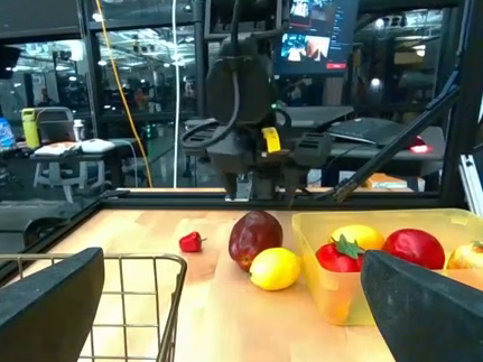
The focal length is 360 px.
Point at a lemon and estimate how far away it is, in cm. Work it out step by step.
Location: (276, 262)
Endpoints: (250, 268), (299, 268)
Apparent size = 299 - 250 = 49 px
Real size: about 6.1 cm
Distance from the camera = focal length * real size / apparent size = 360 * 6.1 / 49 = 44.8 cm
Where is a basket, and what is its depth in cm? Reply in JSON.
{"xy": [127, 353], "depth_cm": 34.2}
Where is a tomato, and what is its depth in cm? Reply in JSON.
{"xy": [414, 246], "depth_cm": 41.6}
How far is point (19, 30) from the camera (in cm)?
310.5
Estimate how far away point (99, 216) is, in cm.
77.2
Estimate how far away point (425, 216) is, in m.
0.535
